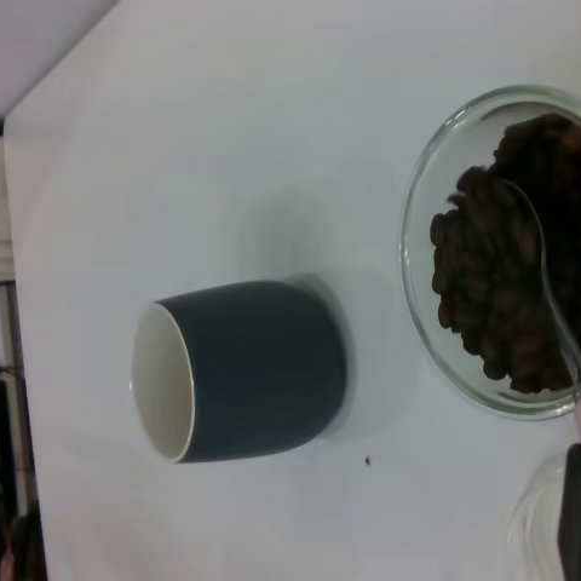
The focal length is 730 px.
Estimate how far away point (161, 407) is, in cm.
38.0
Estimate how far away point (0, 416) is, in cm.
130.4
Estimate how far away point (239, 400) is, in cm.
34.5
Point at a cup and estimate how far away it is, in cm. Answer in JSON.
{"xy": [239, 363], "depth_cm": 34.7}
